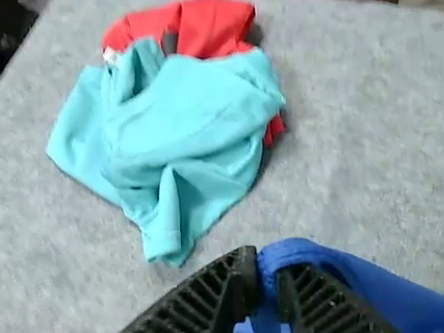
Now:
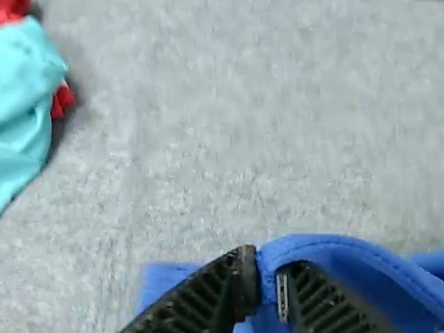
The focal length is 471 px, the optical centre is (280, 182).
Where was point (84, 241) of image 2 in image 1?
hidden
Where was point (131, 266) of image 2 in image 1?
hidden
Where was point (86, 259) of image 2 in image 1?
hidden
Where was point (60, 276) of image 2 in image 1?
hidden
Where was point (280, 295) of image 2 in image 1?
moved
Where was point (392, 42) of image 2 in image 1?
out of view
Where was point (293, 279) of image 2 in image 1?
on the gripper
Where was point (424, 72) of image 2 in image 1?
out of view
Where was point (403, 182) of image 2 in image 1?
out of view
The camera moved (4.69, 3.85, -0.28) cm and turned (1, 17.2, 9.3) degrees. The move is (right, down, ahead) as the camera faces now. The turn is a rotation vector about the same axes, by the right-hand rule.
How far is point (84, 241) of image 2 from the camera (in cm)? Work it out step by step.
Match in image 1: hidden, so can't triangulate
Depth ≈ 33.9 cm
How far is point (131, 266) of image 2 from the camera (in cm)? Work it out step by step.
Match in image 1: hidden, so can't triangulate
Depth ≈ 33.1 cm
